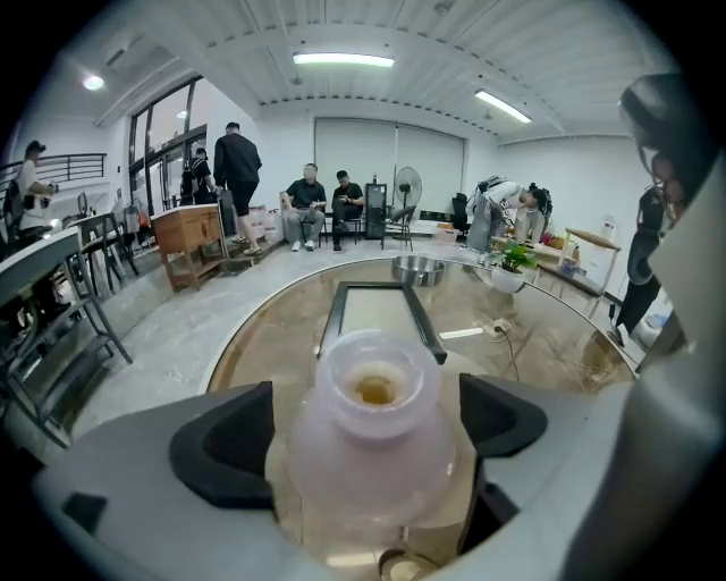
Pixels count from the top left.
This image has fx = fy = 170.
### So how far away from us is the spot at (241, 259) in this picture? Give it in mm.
Somewhere near 1653mm.

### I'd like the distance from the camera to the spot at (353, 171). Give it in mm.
Roughly 3114mm.

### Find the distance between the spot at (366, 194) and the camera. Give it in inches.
About 109.4in.

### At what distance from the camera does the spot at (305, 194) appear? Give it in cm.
222.4cm, roughly.

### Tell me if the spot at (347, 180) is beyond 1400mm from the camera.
Yes

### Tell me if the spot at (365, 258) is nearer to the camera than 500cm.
Yes

